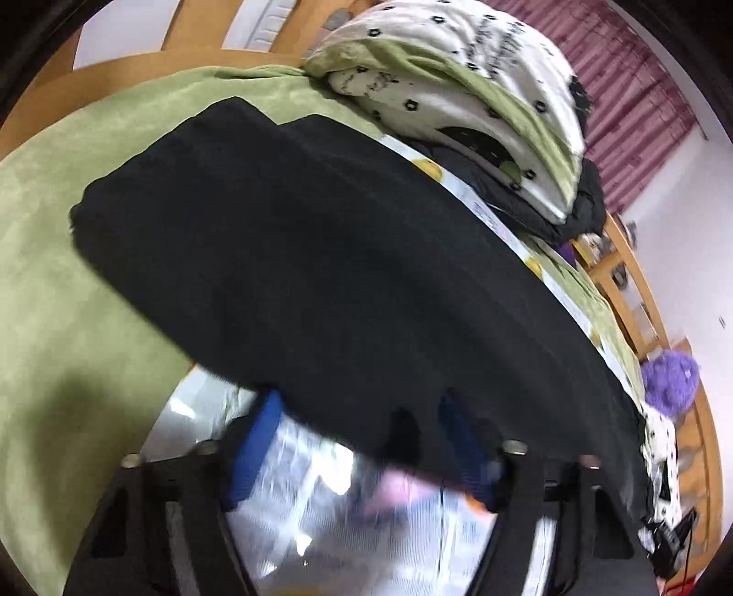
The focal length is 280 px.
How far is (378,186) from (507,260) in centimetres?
19.1

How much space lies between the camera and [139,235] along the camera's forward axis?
0.10 meters

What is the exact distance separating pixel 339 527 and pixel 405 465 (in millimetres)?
46

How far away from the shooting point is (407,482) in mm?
121

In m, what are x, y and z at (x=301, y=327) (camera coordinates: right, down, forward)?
(-0.028, 0.004, 0.129)

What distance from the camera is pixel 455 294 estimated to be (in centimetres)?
17.8

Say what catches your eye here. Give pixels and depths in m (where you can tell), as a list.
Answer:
- fruit-print sheet [330,527]: 0.092 m
- green blanket [60,294]
- purple plush toy [671,381]

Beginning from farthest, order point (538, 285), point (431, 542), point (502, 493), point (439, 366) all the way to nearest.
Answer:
point (538, 285)
point (439, 366)
point (431, 542)
point (502, 493)

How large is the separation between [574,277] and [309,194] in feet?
2.89

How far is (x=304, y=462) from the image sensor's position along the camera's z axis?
0.342 feet

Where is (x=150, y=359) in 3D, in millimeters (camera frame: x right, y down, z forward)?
(-88, 17, 92)

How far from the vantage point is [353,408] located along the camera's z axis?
0.13 metres

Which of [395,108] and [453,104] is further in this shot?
[395,108]

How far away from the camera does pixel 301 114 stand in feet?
1.01

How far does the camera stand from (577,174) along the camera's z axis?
0.41m

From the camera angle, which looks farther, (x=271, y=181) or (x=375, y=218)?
(x=375, y=218)

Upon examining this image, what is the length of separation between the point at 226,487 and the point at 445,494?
0.382ft

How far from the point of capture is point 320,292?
0.457 ft
